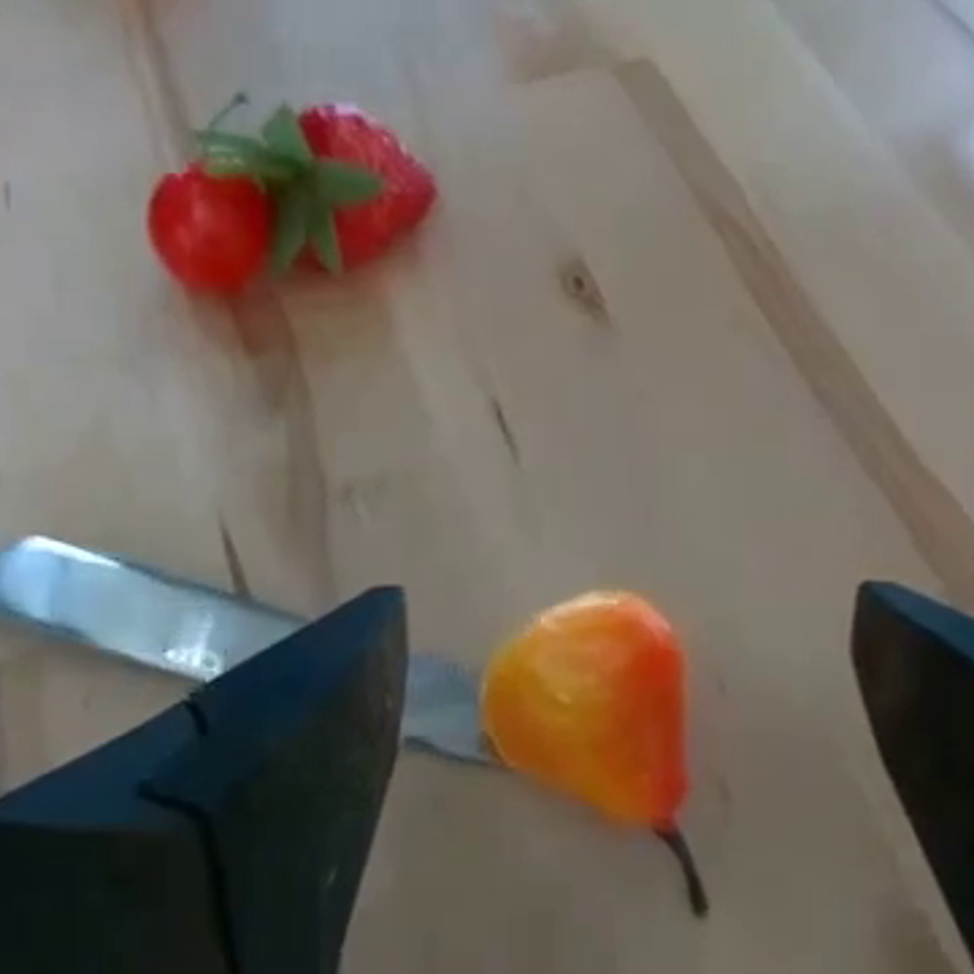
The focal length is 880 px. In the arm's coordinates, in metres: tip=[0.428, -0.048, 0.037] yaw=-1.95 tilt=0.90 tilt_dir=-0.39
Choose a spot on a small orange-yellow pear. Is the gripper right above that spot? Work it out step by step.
Small orange-yellow pear: pixel (588, 707)
Where the gripper would land: (637, 683)
Offset right in the image ≈ -0.007 m
Offset up in the image ≈ -0.004 m
Image right, in the arm's axes = (cos(yaw), sin(yaw)) = (cos(-1.95), sin(-1.95)) = (-0.370, -0.929)
Image up, in the arm's axes = (-sin(yaw), cos(yaw)) = (0.929, -0.370)
Move = offset right × image right + offset up × image up = -0.007 × (-0.370, -0.929) + (-0.004) × (0.929, -0.370) = (-0.001, 0.008) m
Goal = tip + move = (0.428, -0.048) + (-0.001, 0.008) = (0.427, -0.040) m
Distance to move = √((-0.001)² + 0.008²) = 0.008 m
Lined up (within 0.02 m)? 0.008 < 0.02, so yes
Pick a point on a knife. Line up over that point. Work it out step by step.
Knife: pixel (36, 596)
Where the gripper would land: (637, 683)
Offset right in the image ≈ -0.099 m
Offset up in the image ≈ 0.018 m
Image right, in the arm's axes = (cos(yaw), sin(yaw)) = (cos(-1.95), sin(-1.95)) = (-0.370, -0.929)
Image up, in the arm's axes = (-sin(yaw), cos(yaw)) = (0.929, -0.370)
Move = offset right × image right + offset up × image up = -0.099 × (-0.370, -0.929) + 0.018 × (0.929, -0.370) = (0.053, 0.085) m
Goal = tip + move = (0.428, -0.048) + (0.053, 0.085) = (0.481, 0.037) m
Distance to move = √(0.053² + 0.085²) = 0.100 m
Lined up to begin with (within 0.02 m)? 0.100 ≥ 0.02, so no
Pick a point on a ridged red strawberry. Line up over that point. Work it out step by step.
Ridged red strawberry: pixel (361, 169)
Where the gripper would land: (637, 683)
Offset right in the image ≈ -0.050 m
Offset up in the image ≈ 0.098 m
Image right, in the arm's axes = (cos(yaw), sin(yaw)) = (cos(-1.95), sin(-1.95)) = (-0.370, -0.929)
Image up, in the arm's axes = (-sin(yaw), cos(yaw)) = (0.929, -0.370)
Move = offset right × image right + offset up × image up = -0.050 × (-0.370, -0.929) + 0.098 × (0.929, -0.370) = (0.110, 0.010) m
Goal = tip + move = (0.428, -0.048) + (0.110, 0.010) = (0.538, -0.038) m
Distance to move = √(0.110² + 0.010²) = 0.110 m
Lined up to begin with (within 0.02 m)? 0.110 ≥ 0.02, so no
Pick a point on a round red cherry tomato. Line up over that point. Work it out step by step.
Round red cherry tomato: pixel (209, 228)
Where the gripper would land: (637, 683)
Offset right in the image ≈ -0.080 m
Offset up in the image ≈ 0.089 m
Image right, in the arm's axes = (cos(yaw), sin(yaw)) = (cos(-1.95), sin(-1.95)) = (-0.370, -0.929)
Image up, in the arm's axes = (-sin(yaw), cos(yaw)) = (0.929, -0.370)
Move = offset right × image right + offset up × image up = -0.080 × (-0.370, -0.929) + 0.089 × (0.929, -0.370) = (0.112, 0.041) m
Goal = tip + move = (0.428, -0.048) + (0.112, 0.041) = (0.540, -0.007) m
Distance to move = √(0.112² + 0.041²) = 0.119 m
Lined up to begin with (within 0.02 m)? 0.119 ≥ 0.02, so no
